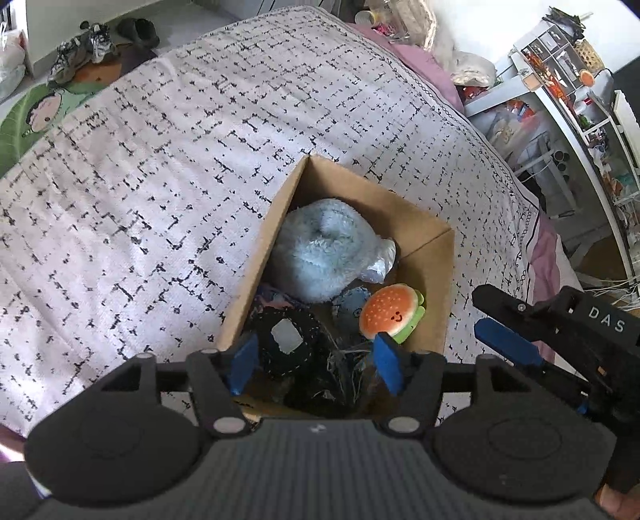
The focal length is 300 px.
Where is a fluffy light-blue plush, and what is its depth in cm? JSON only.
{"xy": [320, 248], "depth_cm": 21.9}
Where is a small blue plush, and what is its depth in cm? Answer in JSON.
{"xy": [350, 306], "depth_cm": 27.7}
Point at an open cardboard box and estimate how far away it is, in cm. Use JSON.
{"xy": [426, 256], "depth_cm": 28.0}
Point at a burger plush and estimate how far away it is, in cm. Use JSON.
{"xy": [390, 312], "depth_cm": 24.1}
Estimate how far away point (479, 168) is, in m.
0.520
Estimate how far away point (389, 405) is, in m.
0.236
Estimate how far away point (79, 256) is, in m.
0.211
